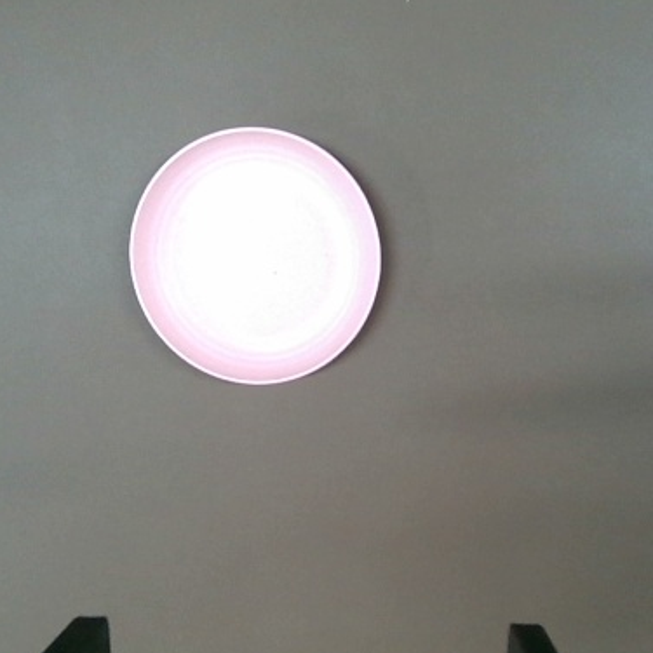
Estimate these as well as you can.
The real-world width of the pink plate @ <255, 248> is close to 7.8 inches.
The pink plate @ <255, 248> is at a depth of 21.5 inches.
